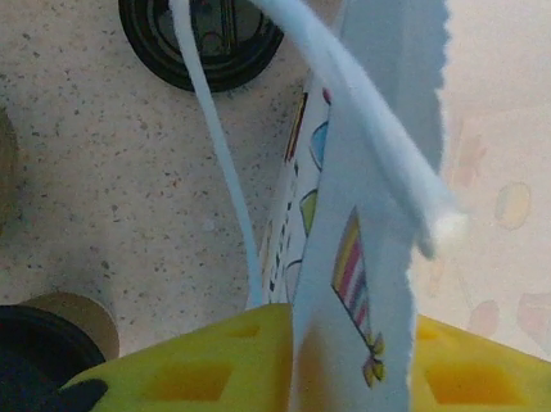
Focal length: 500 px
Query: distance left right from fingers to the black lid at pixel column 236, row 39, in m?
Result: 0.055 meters to the left.
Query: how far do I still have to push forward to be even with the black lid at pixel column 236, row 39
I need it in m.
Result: 0.217 meters.
